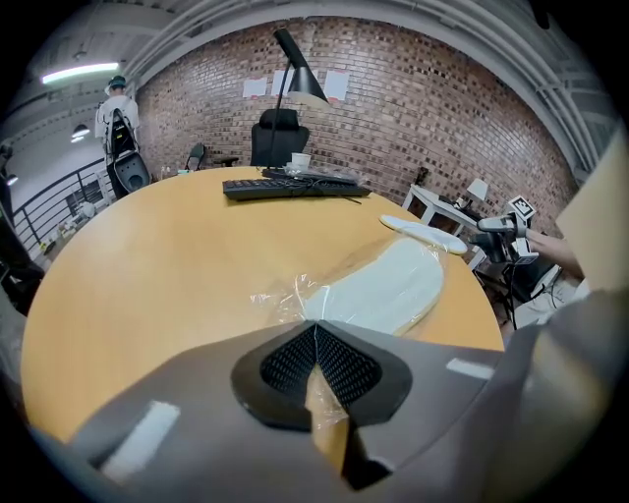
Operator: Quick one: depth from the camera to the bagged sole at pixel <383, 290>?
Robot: Somewhere near 0.148 meters.
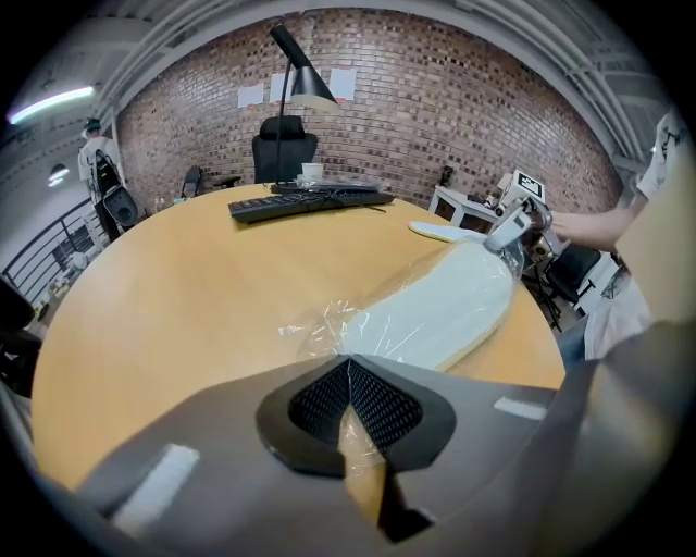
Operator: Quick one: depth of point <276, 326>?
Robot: Somewhere near 0.132 meters.
